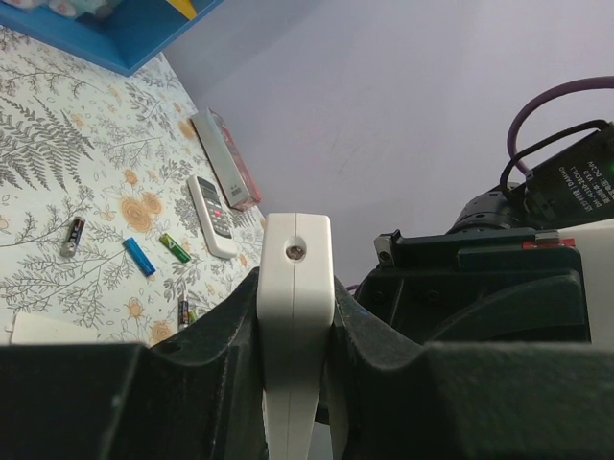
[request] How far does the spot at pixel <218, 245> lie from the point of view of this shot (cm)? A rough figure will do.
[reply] 52 cm.
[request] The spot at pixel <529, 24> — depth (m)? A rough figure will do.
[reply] 0.66 m.
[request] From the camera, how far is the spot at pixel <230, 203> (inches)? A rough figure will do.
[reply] 26 in.
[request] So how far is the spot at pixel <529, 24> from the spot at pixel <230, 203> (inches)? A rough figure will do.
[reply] 24 in.
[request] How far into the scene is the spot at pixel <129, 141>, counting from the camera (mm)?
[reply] 481 mm.
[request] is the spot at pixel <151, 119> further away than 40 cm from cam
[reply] Yes.
